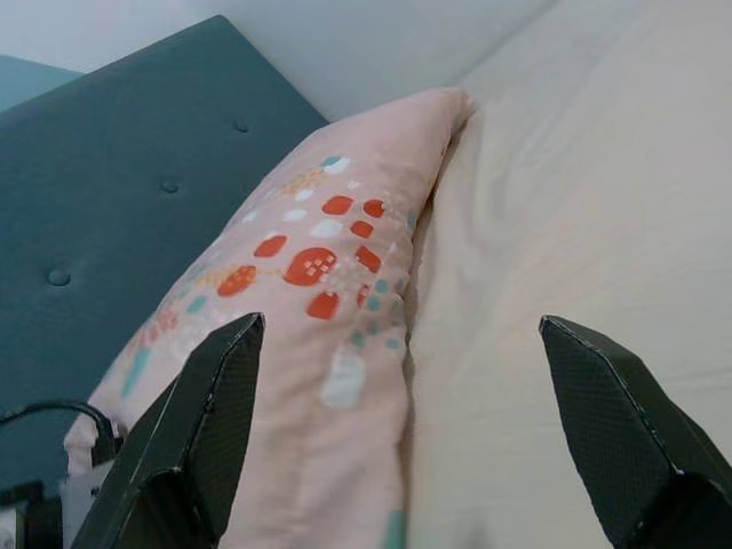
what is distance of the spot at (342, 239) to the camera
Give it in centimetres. about 40.2 cm
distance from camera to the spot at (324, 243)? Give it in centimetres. about 39.1 cm
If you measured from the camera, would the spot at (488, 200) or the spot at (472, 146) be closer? the spot at (488, 200)
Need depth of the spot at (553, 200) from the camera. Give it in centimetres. about 35.4 cm
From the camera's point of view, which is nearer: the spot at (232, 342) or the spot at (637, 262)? the spot at (232, 342)
